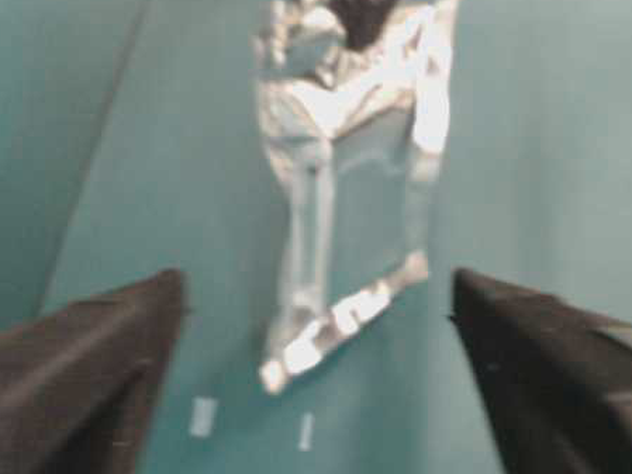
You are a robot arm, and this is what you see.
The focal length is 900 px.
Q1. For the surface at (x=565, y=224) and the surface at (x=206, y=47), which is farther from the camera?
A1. The surface at (x=206, y=47) is farther.

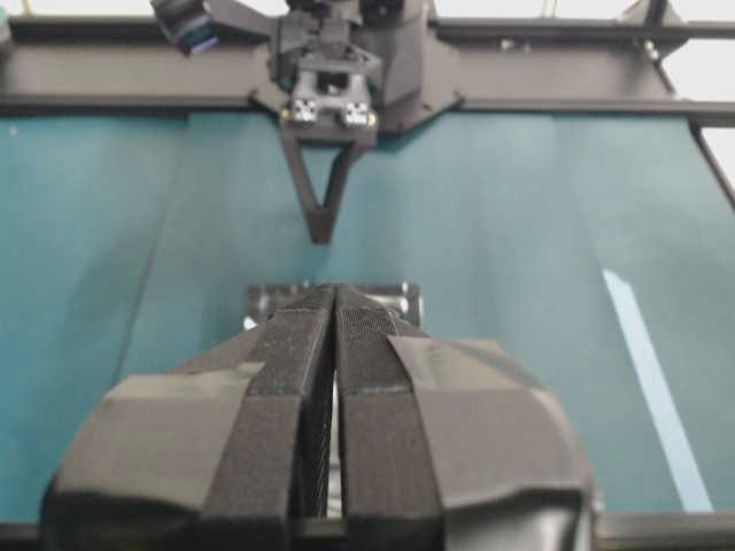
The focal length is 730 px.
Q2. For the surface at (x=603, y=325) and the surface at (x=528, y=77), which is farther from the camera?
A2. The surface at (x=528, y=77) is farther.

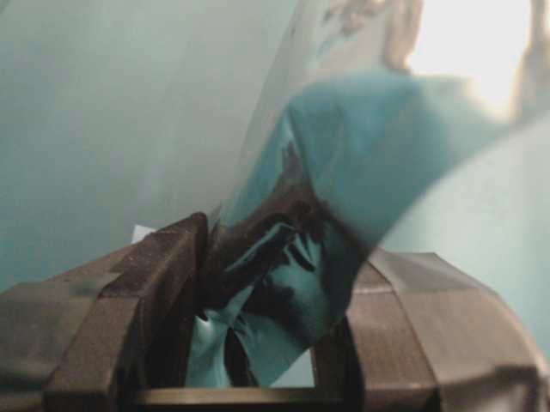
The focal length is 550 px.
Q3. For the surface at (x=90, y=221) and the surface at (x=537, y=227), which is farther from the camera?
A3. The surface at (x=537, y=227) is farther.

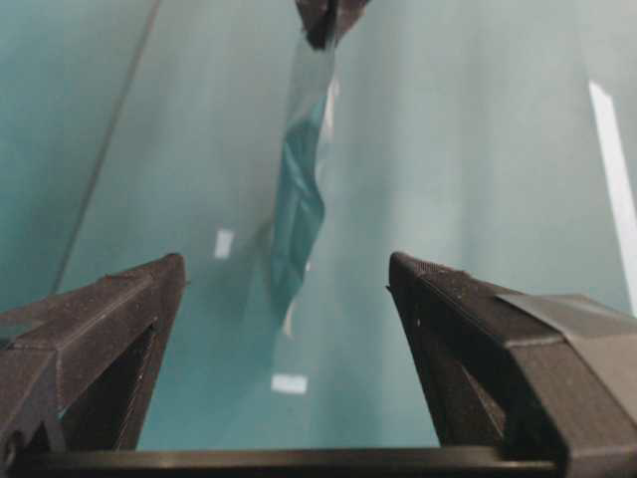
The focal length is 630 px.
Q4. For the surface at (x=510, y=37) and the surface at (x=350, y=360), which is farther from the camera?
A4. The surface at (x=510, y=37) is farther.

